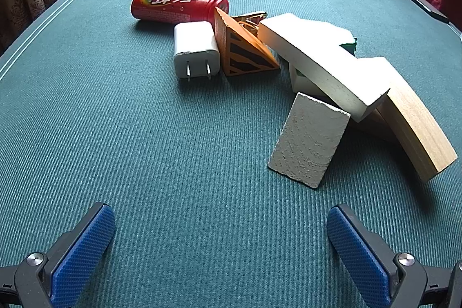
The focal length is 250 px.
Along the camera's depth axis, the red can at pixel (x=179, y=7) relative to the wooden block at pixel (x=411, y=120) is farther.
In this shot, the vertical image direction of the red can at pixel (x=179, y=7) with respect to the wooden block at pixel (x=411, y=120) is up.
The horizontal direction the red can at pixel (x=179, y=7) must move in the image to reach the long white block at pixel (x=322, y=61) is right.
The white charger plug at pixel (x=196, y=51) is the target; the vertical direction the small white block at pixel (x=309, y=139) needs to travel in the image is up.
Horizontally in the image, the long white block at pixel (x=322, y=61) is, relative to the white charger plug at pixel (x=196, y=51), to the right.
The white charger plug at pixel (x=196, y=51) is placed, relative to the small white block at pixel (x=309, y=139), to the left in this shot.
the depth move for the red can at pixel (x=179, y=7) to reach the small white block at pixel (x=309, y=139), relative to the camera, is closer
Left/right direction to push the red can at pixel (x=179, y=7) to the wooden block at pixel (x=411, y=120): right.
